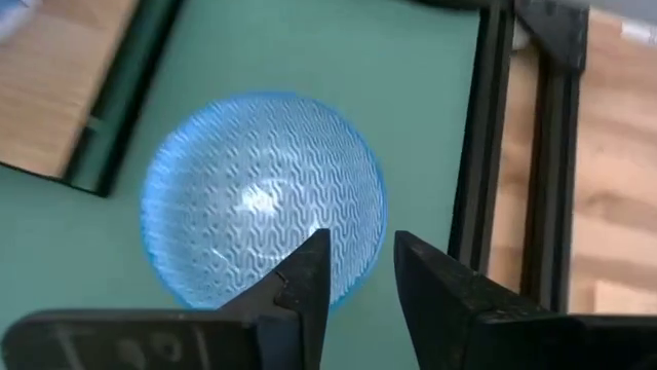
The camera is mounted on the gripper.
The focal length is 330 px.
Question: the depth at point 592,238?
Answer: About 251 mm.

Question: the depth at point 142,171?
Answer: About 223 mm.

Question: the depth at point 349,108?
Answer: About 251 mm.

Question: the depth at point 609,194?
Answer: About 262 mm.

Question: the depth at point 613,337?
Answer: About 35 mm.

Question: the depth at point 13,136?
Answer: About 175 mm.

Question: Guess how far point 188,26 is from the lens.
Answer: About 248 mm.

